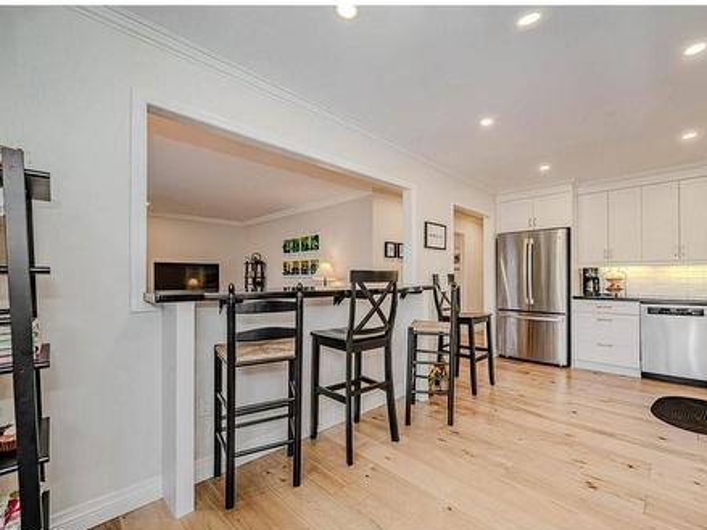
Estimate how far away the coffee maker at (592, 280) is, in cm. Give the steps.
Opposite edges: (591, 267), (591, 296)
Real span ≈ 39.1 cm
Span in pixels = 296 − 267 = 29 px
Focal length ≈ 350 px
Distance = focal length × real span ÷ span in pixels = 350 × 39.1 ÷ 29 = 471.9 cm
